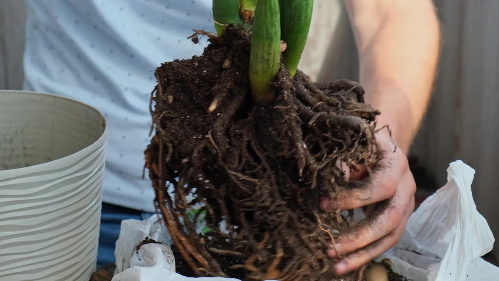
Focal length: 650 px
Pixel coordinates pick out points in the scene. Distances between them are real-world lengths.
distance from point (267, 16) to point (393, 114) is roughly 35.0 centimeters
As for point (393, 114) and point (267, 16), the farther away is point (393, 114).
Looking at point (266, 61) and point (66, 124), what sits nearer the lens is point (266, 61).
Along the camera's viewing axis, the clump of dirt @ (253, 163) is 62.2 centimeters out.
